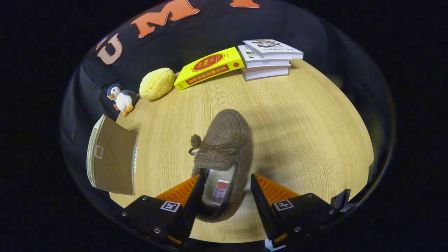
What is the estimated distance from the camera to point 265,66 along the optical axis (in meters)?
0.29

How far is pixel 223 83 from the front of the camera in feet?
1.15

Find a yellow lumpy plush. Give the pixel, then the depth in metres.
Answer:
(156, 83), 0.345 metres

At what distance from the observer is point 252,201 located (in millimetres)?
169

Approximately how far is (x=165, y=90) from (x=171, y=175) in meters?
0.37

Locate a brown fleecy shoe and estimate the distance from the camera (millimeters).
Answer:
[224, 147], 166 millimeters

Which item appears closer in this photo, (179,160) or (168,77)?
(179,160)

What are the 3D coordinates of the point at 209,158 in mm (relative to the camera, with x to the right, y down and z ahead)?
(-26, 46, 160)

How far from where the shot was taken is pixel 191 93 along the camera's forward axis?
366mm

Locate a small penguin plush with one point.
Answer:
(122, 99)

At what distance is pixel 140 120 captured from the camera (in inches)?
15.40

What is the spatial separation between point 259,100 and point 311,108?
140 mm

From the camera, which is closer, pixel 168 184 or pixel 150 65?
pixel 168 184

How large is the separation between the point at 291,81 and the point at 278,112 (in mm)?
154

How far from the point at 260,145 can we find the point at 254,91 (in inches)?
6.95

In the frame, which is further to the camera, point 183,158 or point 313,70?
point 313,70

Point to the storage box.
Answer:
(111,155)

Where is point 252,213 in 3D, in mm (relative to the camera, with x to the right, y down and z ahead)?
(47, 175, 155)

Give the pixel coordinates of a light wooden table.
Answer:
(307, 133)

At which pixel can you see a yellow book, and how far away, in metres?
[209,67], 0.324 metres

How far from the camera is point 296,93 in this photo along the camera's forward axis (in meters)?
0.26

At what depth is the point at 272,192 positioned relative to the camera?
3.66 inches

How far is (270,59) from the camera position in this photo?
266 millimetres
